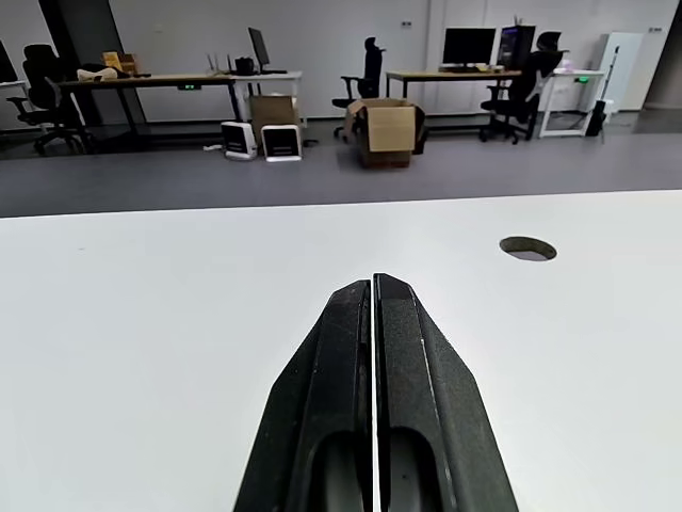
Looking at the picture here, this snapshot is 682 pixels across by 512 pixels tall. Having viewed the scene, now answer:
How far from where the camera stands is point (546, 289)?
29.7cm

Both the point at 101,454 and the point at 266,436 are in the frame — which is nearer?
the point at 266,436

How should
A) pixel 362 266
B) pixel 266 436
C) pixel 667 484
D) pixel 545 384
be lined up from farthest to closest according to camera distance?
pixel 362 266, pixel 545 384, pixel 667 484, pixel 266 436

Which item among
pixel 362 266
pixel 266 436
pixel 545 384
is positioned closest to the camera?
pixel 266 436

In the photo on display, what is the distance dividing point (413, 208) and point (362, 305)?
0.376m

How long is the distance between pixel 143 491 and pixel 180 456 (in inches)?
0.86

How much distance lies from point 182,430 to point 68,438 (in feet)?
0.219

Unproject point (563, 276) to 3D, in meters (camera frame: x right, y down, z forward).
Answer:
(0.205, 0.006, 0.312)

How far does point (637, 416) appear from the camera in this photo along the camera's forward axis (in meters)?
0.196

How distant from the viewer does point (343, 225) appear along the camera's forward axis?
0.401 metres

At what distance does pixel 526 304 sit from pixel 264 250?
0.864ft

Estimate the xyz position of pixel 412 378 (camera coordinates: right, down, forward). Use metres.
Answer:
(0.012, 0.020, 0.061)

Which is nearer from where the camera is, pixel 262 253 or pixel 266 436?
pixel 266 436

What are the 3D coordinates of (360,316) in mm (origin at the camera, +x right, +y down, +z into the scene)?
(3, 11, 76)

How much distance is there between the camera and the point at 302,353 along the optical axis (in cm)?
6.8

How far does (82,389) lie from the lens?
0.217m

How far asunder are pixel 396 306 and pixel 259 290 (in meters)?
0.243

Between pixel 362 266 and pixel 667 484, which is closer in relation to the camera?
pixel 667 484

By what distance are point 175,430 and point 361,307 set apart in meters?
0.180

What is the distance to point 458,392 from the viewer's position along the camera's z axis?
60 millimetres

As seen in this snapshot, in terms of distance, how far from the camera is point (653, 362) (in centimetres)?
22.9

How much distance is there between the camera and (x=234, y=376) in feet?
0.735

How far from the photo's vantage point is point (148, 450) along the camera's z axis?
185mm
